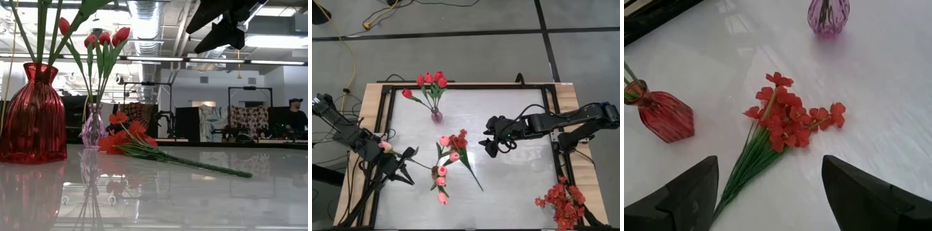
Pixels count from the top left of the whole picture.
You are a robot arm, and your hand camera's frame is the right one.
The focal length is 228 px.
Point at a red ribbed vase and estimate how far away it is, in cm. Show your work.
Location: (665, 115)
Opposite edges: (648, 128), (672, 95)
Size in pixels = √((672 - 648)² + (128 - 95)²) = 41 px
Physical size ≈ 5.8 cm
Distance = focal length × physical size / size in pixels = 228 × 5.8 / 41 = 32.3 cm
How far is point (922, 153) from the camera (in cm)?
27.3
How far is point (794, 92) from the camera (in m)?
0.36
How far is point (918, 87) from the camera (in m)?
0.31
